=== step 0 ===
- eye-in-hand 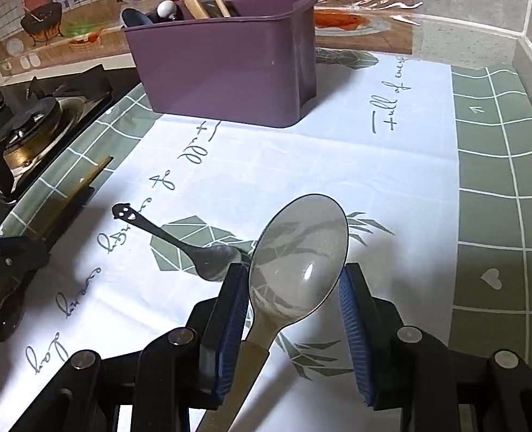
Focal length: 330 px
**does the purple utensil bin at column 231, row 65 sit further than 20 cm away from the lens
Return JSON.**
{"value": true}

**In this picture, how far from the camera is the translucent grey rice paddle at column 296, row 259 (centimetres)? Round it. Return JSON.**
{"value_cm": 13}

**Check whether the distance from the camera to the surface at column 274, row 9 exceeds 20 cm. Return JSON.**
{"value": true}

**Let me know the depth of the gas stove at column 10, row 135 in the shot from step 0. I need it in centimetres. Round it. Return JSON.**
{"value_cm": 35}

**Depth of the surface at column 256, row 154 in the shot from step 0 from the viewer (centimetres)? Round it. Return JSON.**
{"value_cm": 28}

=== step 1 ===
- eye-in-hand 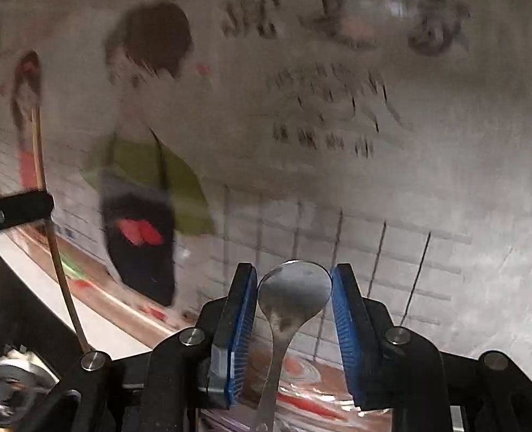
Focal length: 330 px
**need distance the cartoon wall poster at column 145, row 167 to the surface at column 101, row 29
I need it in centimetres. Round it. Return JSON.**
{"value_cm": 22}

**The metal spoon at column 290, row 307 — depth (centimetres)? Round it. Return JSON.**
{"value_cm": 13}

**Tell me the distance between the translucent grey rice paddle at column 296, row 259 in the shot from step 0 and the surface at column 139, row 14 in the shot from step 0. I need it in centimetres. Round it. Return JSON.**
{"value_cm": 31}

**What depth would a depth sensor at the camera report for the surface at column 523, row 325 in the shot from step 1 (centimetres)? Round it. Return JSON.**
{"value_cm": 24}

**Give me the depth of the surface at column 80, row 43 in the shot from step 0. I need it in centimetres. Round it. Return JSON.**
{"value_cm": 55}

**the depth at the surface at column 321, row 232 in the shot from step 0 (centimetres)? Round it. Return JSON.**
{"value_cm": 14}

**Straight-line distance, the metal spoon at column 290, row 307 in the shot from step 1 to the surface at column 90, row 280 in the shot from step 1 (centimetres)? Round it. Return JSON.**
{"value_cm": 56}

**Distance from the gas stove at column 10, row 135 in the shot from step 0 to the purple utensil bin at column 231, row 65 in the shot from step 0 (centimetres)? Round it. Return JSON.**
{"value_cm": 33}

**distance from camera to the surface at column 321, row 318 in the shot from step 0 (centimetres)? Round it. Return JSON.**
{"value_cm": 18}

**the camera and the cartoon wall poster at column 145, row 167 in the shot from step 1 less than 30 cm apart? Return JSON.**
{"value": false}

